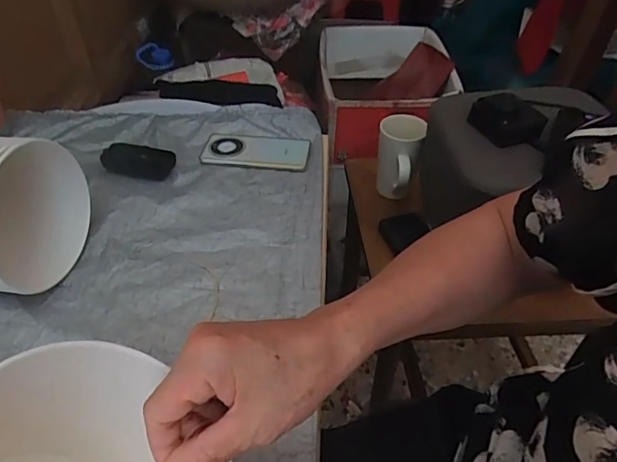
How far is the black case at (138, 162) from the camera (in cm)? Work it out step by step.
Edges: (100, 154), (174, 167)
True size parallel to the image plane ≈ 11.1 cm
Size in the image = √((174 − 100)² + (167 − 154)²) = 75 px
Focal length ≈ 470 px
Distance = focal length × true size / size in the image = 470 × 11.1 / 75 = 69.6 cm
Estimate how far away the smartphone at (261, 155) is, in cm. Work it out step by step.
Edges: (203, 149), (309, 156)
True size parallel to the image plane ≈ 16.4 cm
Size in the image = √((309 − 203)² + (156 − 149)²) = 106 px
Distance = focal length × true size / size in the image = 470 × 16.4 / 106 = 72.7 cm
